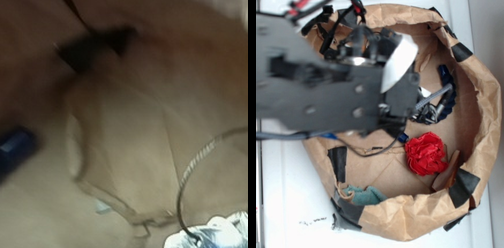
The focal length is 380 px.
**how far away is the spot at 21,139 from the camera in this shot
(in cm)**
The depth is 16.9 centimeters.

**Depth to the spot at 57,13, please. (in cm)**
11.8 centimeters or so.

**Any idea how far the spot at 183,68 is from the spot at 57,13? (in cm)**
The distance is about 7.5 centimeters.

**Not the pixel distance, the real one: how far is the spot at 211,176 from the spot at 45,3? (in cm)**
About 10.3 centimeters, straight-line.

**what is distance between the spot at 50,208 and the spot at 143,228
(in cm)**
Estimated: 4.2 centimeters.

**Quick one: depth of the spot at 45,3? (in cm)**
Maybe 11.0 centimeters.

**Could you estimate how far the spot at 183,68 is from the camera? (in cm)**
17.5 centimeters.

**Determine whether the spot at 143,228 is located at a distance greater than 20 centimeters from the camera. Return a boolean.**
false

